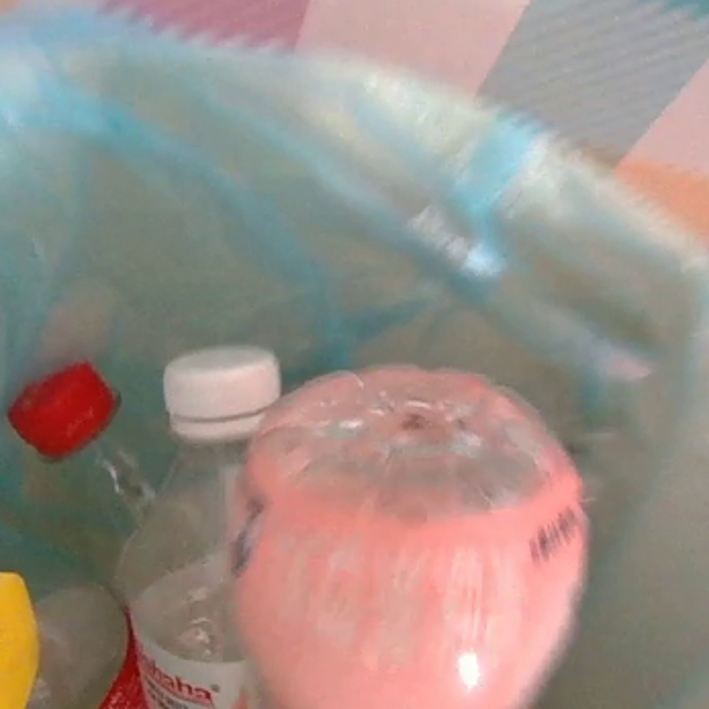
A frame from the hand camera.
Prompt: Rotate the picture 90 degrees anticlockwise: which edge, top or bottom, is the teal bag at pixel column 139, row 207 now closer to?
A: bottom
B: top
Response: A

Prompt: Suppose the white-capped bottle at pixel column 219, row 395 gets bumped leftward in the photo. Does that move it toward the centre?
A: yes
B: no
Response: B

